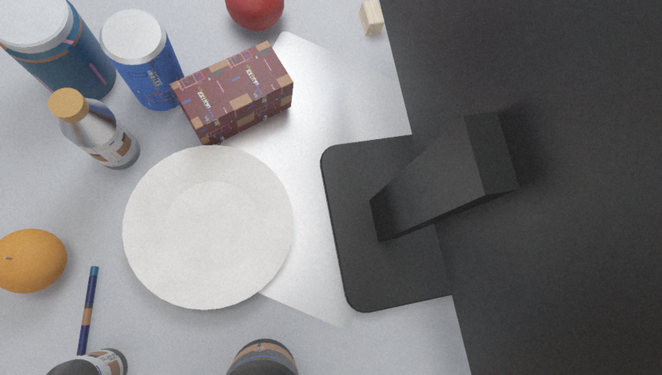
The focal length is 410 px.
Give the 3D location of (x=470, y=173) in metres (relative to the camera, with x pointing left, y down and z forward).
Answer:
(-0.094, -0.009, 0.272)

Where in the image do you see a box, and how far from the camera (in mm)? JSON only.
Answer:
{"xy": [235, 94], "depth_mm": 475}

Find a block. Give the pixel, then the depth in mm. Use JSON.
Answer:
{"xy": [371, 17], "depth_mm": 576}

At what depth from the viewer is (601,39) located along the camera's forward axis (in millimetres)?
190

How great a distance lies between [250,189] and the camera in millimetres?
514

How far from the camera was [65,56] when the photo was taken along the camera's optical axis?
0.42 metres

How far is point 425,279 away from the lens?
0.52 metres

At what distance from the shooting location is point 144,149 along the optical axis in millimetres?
515

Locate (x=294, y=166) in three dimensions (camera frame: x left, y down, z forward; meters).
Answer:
(0.048, -0.028, 0.537)

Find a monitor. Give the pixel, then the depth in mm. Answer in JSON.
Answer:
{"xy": [535, 177], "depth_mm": 249}

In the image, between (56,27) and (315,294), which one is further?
(315,294)

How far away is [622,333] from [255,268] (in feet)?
1.21

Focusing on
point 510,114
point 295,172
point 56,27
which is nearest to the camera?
point 510,114

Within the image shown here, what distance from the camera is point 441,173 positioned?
0.31 metres

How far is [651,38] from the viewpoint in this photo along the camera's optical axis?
0.17 metres

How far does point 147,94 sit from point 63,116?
0.12 metres

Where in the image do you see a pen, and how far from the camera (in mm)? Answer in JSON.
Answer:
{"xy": [87, 311], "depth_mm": 454}

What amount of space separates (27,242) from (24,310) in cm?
9.4

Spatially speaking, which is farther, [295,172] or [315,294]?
[295,172]

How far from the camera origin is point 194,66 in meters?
0.55

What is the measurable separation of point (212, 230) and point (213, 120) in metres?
0.13
